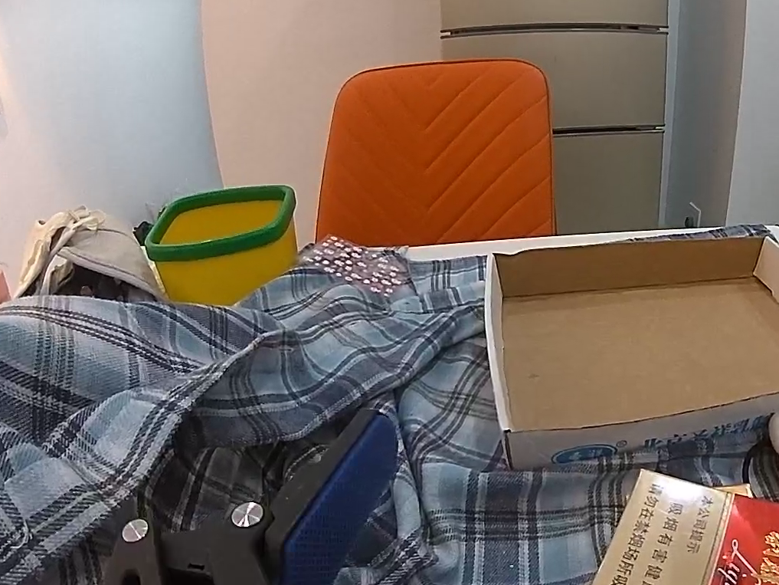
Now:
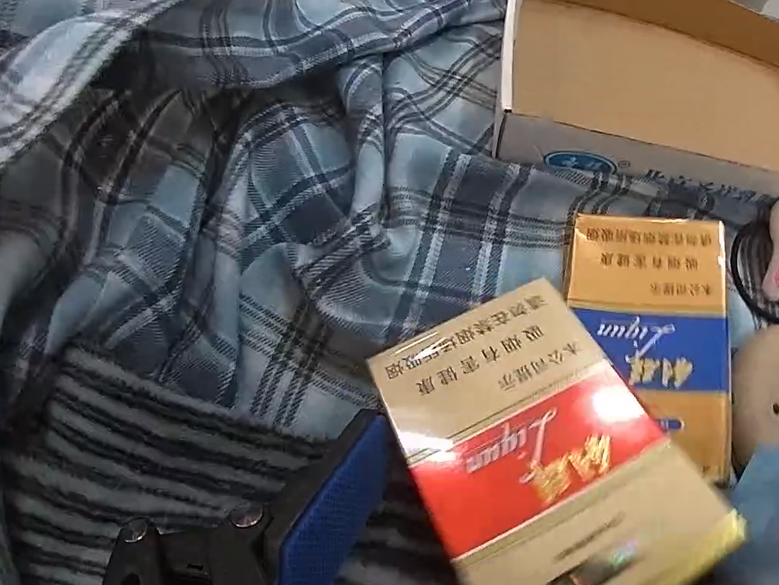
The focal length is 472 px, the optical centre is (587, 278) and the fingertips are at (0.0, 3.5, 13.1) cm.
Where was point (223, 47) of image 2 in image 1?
[254, 405]
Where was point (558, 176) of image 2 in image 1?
[568, 471]
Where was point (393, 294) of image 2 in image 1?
out of view
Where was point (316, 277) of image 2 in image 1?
out of view
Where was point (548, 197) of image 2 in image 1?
[565, 490]
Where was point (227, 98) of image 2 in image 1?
[267, 445]
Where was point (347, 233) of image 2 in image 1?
[399, 557]
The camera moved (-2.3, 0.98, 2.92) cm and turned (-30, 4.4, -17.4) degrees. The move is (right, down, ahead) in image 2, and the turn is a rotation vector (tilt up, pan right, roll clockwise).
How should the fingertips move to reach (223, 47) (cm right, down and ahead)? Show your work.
Match in image 1: (254, 405)
Lens distortion: too large to triangulate
Depth ≈ 12.0 cm
Right of the camera ≈ -13.6 cm
Down from the camera ≈ -8.6 cm
Offset = (right, down, depth) − fingertips = (-13.6, -8.6, 12.0) − (0.0, 3.5, 13.1) = (-13.6, -12.1, -1.1) cm
Between the fingers? no
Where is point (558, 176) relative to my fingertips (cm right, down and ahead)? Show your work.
Match in image 1: (568, 471)
Lens distortion: too large to triangulate
Depth ≈ 19.0 cm
Right of the camera = (x − centre x) × depth ÷ focal length = (558 − 587) × 19.0 ÷ 472 = -1.2 cm
Down from the camera = (y − centre y) × depth ÷ focal length = (176 − 278) × 19.0 ÷ 472 = -4.1 cm
Offset = (right, down, depth) − fingertips = (-1.2, -4.1, 19.0) − (0.0, 3.5, 13.1) = (-1.2, -7.6, 5.9) cm
Between the fingers? no
